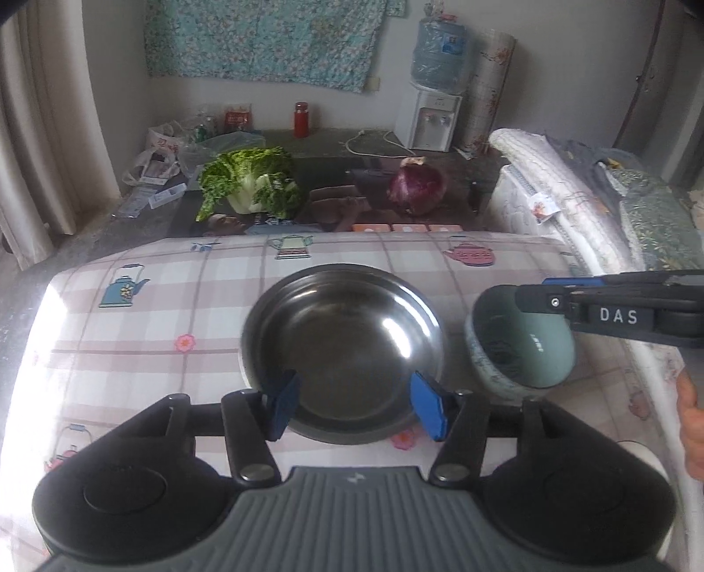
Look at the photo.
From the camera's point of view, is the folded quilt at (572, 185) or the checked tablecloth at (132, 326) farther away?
The folded quilt
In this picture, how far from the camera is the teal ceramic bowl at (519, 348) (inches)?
11.9 inches
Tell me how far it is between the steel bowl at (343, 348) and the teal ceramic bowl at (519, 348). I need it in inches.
7.0 inches
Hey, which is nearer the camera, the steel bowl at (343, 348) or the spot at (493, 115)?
The steel bowl at (343, 348)
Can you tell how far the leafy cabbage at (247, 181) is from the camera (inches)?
17.5 inches
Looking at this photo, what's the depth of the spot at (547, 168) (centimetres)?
49.7 centimetres
